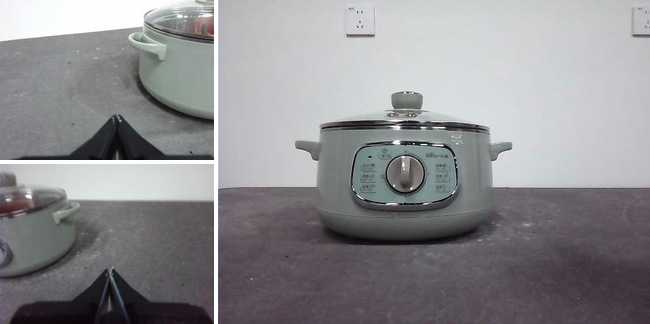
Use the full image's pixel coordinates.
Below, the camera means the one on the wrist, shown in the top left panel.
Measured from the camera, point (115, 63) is 49 centimetres away.
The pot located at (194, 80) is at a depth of 25 centimetres.
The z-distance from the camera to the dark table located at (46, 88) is 40 centimetres.
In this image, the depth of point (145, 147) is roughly 8 centimetres.
